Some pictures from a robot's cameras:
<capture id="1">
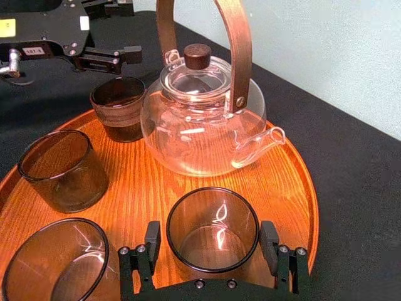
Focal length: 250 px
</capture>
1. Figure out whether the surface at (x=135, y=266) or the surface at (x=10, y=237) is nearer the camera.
The surface at (x=135, y=266)
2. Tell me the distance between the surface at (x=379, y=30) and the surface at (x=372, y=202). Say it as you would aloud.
Eight inches
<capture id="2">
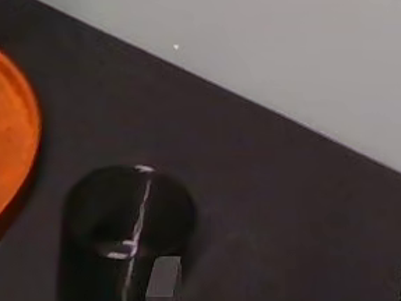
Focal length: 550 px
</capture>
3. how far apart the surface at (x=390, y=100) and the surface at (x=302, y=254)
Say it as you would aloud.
Six inches
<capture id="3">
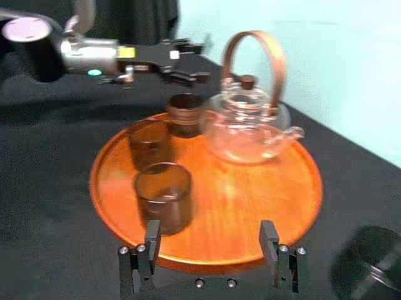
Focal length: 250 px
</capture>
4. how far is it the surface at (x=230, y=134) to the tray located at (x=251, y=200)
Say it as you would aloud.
Four inches
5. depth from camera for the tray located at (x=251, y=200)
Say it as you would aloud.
Thirteen inches
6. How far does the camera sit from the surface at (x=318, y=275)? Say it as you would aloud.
Ten inches
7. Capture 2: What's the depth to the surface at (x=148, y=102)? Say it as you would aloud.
Eighteen inches
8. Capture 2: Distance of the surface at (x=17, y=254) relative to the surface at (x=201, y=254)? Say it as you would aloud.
Four inches
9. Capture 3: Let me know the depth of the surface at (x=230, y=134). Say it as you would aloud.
Fourteen inches
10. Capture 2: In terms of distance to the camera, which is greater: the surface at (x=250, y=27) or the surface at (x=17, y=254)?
The surface at (x=250, y=27)
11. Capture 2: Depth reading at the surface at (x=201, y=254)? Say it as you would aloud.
Fourteen inches
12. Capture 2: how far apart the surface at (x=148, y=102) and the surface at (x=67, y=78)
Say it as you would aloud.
Three inches
